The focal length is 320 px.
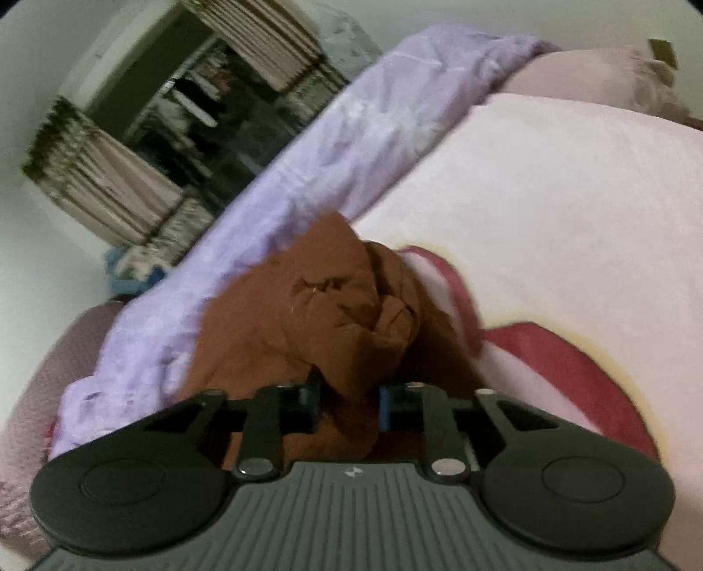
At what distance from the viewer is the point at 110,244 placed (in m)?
2.39

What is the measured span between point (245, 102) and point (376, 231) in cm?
315.2

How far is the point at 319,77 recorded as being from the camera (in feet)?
6.88

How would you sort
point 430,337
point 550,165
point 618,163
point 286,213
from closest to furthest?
point 430,337 < point 618,163 < point 550,165 < point 286,213

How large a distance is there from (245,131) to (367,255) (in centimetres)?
338.9

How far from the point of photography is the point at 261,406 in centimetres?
8.2

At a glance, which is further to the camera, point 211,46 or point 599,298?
point 211,46

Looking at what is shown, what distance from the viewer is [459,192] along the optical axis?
0.35 meters

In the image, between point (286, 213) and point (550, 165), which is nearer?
point (550, 165)

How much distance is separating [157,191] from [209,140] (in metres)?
1.02

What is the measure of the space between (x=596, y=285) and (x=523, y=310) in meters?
0.06

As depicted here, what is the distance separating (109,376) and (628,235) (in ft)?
5.46

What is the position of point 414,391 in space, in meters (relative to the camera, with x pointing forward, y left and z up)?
(0.096, -0.019, -0.030)

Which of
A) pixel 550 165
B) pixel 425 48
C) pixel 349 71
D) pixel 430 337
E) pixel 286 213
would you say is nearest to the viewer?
pixel 430 337

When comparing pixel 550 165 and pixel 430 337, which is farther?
pixel 550 165

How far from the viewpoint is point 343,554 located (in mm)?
36

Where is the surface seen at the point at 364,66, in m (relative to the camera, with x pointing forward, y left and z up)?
(1.945, -0.085, 1.626)

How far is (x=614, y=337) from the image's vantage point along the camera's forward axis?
146mm

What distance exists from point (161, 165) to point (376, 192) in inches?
123.06

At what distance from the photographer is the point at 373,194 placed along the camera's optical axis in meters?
0.48

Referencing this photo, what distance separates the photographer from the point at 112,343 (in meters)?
1.41

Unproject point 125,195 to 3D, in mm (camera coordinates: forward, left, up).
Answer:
(2075, 1835, 778)

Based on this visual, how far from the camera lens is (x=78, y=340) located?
1.54 m
